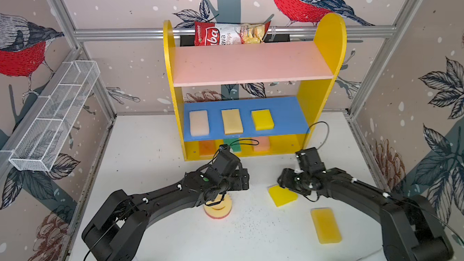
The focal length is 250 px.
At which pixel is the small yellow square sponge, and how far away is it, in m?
(263, 119), 0.995 m
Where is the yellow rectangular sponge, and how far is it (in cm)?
(326, 226), 87.1 cm
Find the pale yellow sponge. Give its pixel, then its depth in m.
(233, 123), 0.980 m
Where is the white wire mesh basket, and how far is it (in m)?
(43, 143), 0.725 m
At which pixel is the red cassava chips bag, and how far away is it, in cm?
(206, 33), 87.9 cm
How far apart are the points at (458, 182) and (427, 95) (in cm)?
27.8
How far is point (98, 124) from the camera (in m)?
1.169
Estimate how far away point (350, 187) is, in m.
0.587
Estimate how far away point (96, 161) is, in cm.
111.4
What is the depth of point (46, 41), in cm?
83.9
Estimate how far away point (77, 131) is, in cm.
100.6
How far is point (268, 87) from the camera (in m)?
1.180
